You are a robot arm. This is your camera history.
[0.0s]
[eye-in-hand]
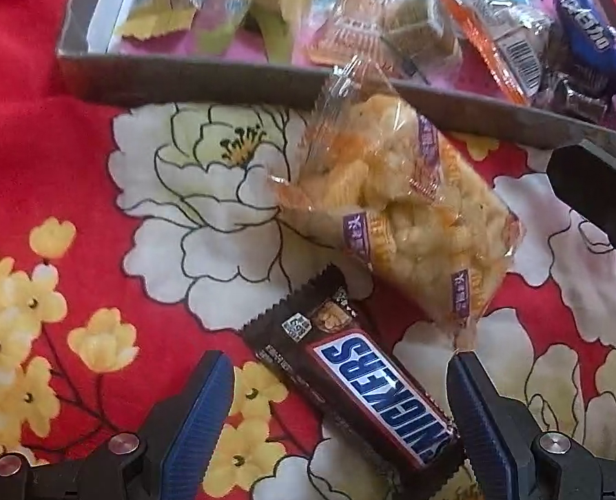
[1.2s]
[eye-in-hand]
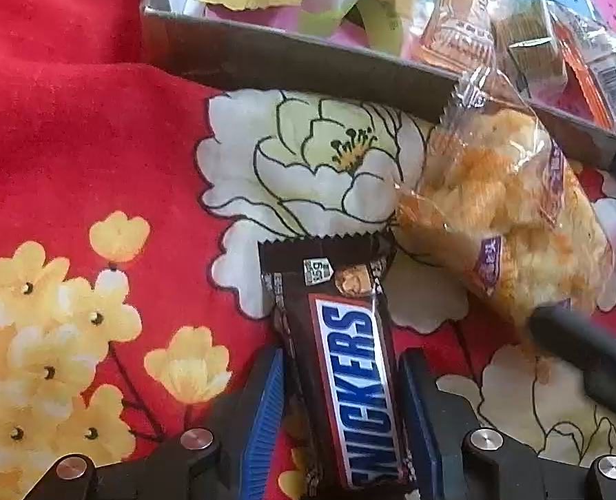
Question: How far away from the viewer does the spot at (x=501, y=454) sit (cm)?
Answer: 6.9

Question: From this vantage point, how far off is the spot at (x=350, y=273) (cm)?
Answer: 11.8

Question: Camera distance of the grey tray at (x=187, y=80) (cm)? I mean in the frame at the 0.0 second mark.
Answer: 12.9

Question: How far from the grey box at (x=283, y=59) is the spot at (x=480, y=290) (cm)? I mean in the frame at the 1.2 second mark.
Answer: 8.7

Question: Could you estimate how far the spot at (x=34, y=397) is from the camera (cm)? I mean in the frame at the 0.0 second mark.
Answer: 10.9

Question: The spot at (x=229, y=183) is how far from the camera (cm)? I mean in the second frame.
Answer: 11.9

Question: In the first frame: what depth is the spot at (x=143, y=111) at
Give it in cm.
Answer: 13.3

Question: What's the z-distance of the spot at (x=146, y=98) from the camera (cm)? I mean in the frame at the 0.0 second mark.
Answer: 13.4

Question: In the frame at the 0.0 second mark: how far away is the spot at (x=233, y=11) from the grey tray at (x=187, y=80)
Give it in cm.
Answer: 3.8

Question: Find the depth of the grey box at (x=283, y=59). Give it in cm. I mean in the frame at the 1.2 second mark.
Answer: 11.1

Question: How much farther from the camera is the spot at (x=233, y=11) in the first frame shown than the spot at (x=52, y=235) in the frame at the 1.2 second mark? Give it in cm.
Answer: 4.0

